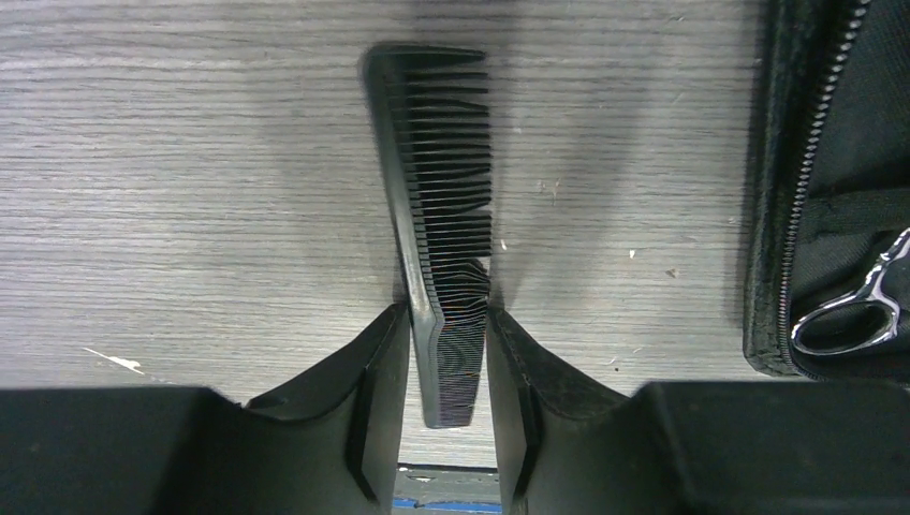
How far away is the scissors from the hand's fingertips? The distance from the fingertips to the scissors is 4.4 inches.
